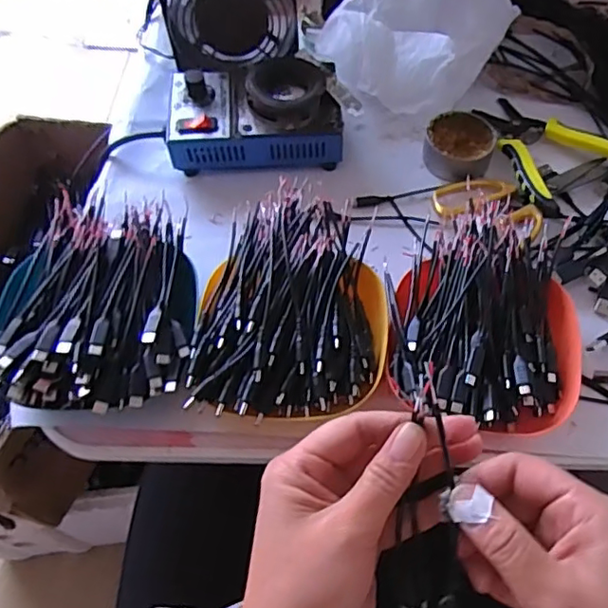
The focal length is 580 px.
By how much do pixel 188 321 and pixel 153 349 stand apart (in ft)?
0.11

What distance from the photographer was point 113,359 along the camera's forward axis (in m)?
0.39

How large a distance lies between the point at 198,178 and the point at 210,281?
5.59 inches

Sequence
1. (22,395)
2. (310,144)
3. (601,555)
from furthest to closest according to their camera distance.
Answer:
1. (310,144)
2. (22,395)
3. (601,555)

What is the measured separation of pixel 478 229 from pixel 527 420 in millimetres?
148

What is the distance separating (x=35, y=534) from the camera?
31.92 inches

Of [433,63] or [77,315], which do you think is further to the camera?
[433,63]

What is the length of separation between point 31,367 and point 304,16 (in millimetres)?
455

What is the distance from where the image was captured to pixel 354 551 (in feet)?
0.78

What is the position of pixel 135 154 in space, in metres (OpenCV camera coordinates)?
(-0.151, -0.134, 0.560)

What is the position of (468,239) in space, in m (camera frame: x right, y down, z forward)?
(0.124, -0.048, 0.430)

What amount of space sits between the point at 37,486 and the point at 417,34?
0.56 metres

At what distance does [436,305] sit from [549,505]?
19.2cm

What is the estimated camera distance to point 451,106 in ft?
1.89

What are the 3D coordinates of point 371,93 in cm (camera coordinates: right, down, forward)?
(6.6, -20.0, 56.8)

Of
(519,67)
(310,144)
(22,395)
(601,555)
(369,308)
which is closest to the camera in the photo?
(601,555)

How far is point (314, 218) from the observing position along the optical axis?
1.493 ft

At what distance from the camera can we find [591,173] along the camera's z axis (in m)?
0.52

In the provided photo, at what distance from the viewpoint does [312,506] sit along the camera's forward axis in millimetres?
255

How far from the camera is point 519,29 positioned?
0.61 metres

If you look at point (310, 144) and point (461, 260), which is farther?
point (310, 144)

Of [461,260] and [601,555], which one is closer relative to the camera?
[601,555]

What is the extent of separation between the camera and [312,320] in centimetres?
40.1
